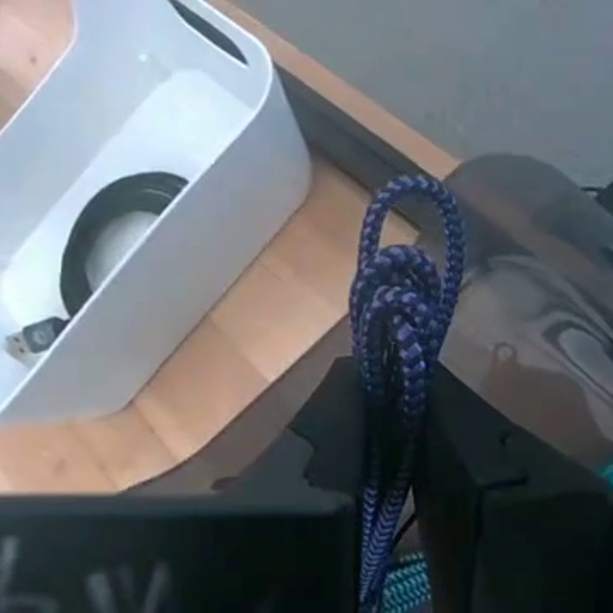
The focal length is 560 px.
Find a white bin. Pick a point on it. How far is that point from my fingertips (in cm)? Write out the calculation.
Where the fingertips would meet: pixel (374, 399), depth ≈ 10.9 cm
White bin: pixel (145, 103), depth ≈ 32.8 cm
Forward = object depth − fingertip depth = 32.8 − 10.9 = 21.9 cm
Right of the fingertips ≈ -11.5 cm
Down from the fingertips ≈ -13.9 cm
Total distance = √(forward² + right² + down²) = √(21.9² + (-11.5)² + (-13.9)²) = 28.4 cm
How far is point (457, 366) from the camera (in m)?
0.236
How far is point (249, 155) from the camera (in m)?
0.219
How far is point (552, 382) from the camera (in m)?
0.223
